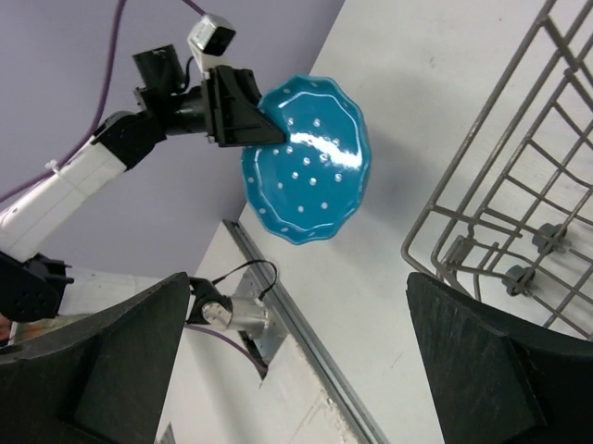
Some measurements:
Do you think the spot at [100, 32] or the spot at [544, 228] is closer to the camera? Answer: the spot at [544, 228]
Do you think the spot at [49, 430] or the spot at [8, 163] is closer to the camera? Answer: the spot at [49, 430]
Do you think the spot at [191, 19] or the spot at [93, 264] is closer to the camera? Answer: the spot at [191, 19]
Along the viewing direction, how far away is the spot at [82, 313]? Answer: 19.9 inches
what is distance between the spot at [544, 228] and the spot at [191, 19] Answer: 25.9 inches
